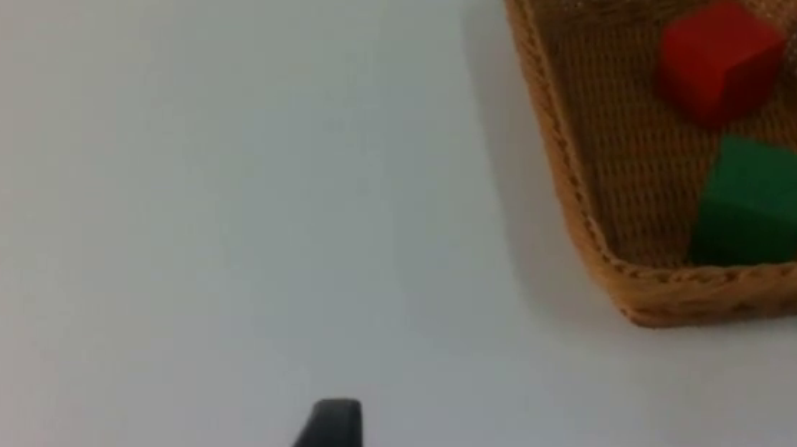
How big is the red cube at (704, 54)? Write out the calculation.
Real size ≈ 7.7 cm
Opposite edges: (665, 28), (767, 96)
Size in the image = sqrt((767 - 665)^2 + (96 - 28)^2) = 123 px
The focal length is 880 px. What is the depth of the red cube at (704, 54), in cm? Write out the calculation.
Distance from the camera = focal length * real size / size in the image = 880 * 7.7 / 123 = 55.1 cm
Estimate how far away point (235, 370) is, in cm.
45.6
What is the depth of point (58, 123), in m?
0.584
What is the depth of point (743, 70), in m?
0.505
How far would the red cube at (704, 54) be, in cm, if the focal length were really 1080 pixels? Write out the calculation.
Distance from the camera = focal length * real size / size in the image = 1080 * 7.7 / 123 = 67.6 cm
